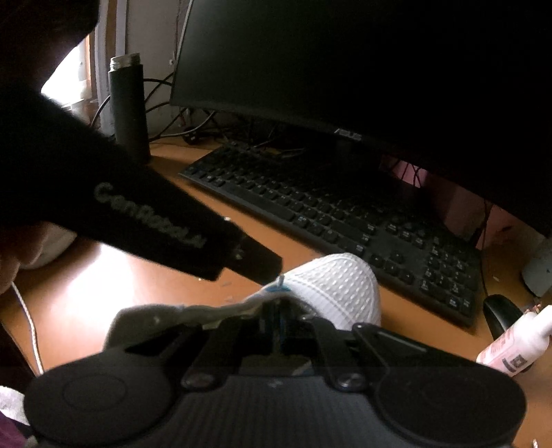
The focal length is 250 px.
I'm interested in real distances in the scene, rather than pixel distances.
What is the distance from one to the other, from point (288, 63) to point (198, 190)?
0.21 m

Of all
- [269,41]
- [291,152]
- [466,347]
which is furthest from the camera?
[291,152]

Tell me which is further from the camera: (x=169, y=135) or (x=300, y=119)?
(x=169, y=135)

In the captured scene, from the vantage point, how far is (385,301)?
0.24 m

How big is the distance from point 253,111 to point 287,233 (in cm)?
15.6

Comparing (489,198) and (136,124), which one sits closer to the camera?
(489,198)

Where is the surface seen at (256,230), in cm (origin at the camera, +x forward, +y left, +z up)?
(30.0, 2.2, 1.5)

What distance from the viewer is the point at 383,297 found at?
0.24 metres

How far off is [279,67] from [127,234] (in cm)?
27.1

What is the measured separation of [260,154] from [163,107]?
0.34 meters

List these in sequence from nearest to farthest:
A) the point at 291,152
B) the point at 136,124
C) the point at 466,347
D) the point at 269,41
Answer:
the point at 466,347
the point at 269,41
the point at 136,124
the point at 291,152

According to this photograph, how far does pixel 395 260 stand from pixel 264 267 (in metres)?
0.18

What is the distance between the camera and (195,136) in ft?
1.58

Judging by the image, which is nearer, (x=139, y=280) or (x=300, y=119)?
(x=139, y=280)

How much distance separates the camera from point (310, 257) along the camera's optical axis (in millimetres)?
275

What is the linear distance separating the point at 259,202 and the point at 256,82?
0.15m

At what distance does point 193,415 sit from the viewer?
0.04 metres

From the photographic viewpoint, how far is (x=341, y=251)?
263mm

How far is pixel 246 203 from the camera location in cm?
31.1

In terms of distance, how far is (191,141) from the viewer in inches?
18.83

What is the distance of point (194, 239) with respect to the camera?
0.08 m

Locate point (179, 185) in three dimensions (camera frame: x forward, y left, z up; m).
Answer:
(0.365, 0.145, 0.088)

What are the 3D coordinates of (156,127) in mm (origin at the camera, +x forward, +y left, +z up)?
(509, 275, 268)
